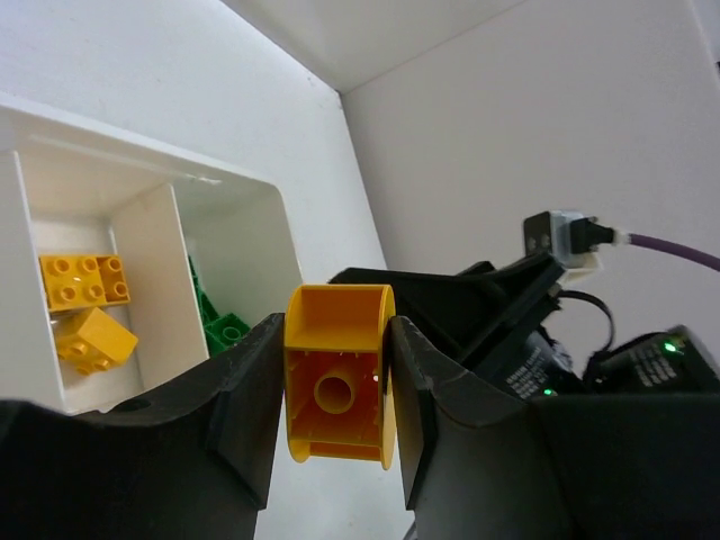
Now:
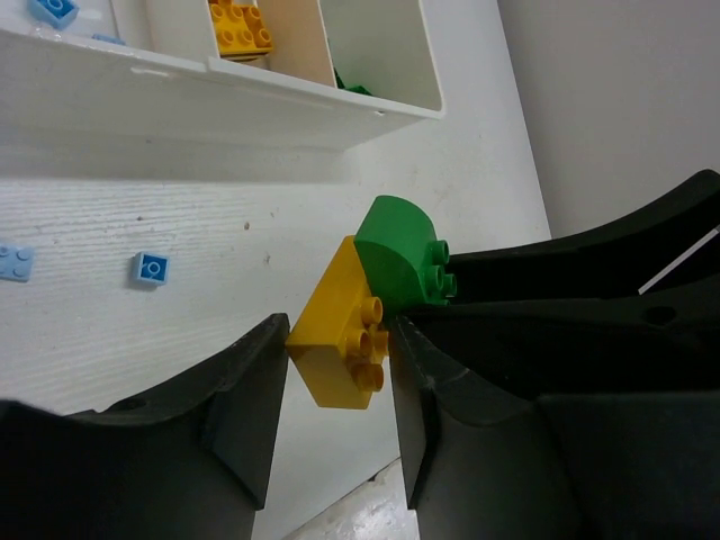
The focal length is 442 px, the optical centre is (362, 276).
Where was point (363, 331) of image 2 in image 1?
moved
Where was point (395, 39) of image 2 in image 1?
[268, 268]
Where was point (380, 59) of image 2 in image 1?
[253, 283]
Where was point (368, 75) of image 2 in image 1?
[239, 293]
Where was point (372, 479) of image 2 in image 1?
out of view
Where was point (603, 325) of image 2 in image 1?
moved
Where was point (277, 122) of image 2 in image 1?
hidden
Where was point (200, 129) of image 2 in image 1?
hidden
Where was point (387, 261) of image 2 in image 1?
moved
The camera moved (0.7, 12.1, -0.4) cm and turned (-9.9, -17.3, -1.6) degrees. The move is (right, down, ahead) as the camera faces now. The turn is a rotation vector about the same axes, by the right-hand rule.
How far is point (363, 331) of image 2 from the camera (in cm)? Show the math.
Same point in image 1: it moved, so can't triangulate
Depth ≈ 14.2 cm
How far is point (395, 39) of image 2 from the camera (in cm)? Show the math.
Same point in image 1: (268, 268)
Lens distortion: small
Corrected for the turn = (268, 268) rotated by (9.9, 17.3, 1.6) degrees = (404, 190)
Disparity in y = 190 − 39 = 151 px
Pixels from centre = 190 − 276 = -86 px
Depth = (focal length × move down − pixels from centre × move ahead) / disparity = (442 × 12.1 − (-86) × (-0.4)) / 151 = (5348.2 − 34.4) / 151 = 5313.8 / 151 = 35.2 cm
